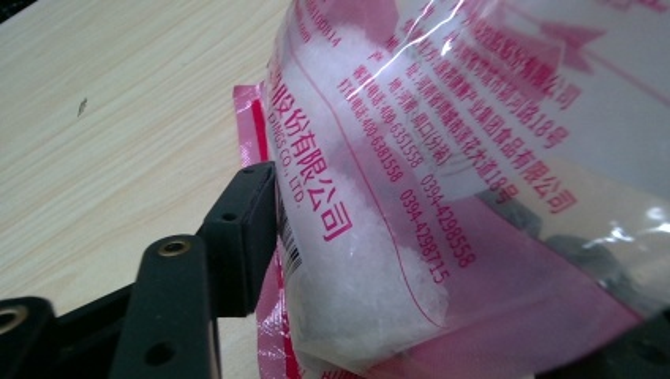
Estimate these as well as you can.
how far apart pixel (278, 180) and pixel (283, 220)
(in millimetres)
12 millimetres.
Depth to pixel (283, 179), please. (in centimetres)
10.0 centimetres.
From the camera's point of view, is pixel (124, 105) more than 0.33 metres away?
No.
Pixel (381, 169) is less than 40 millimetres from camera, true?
No.
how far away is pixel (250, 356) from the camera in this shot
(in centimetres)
12.1 centimetres.
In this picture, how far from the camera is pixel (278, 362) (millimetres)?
107 millimetres.
